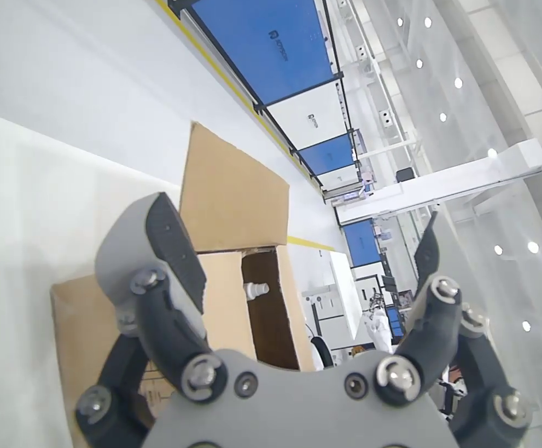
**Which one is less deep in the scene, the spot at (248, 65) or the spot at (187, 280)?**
The spot at (187, 280)

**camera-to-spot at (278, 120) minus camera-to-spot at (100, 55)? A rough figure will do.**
226 centimetres

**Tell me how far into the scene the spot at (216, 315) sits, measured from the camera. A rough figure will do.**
26 centimetres

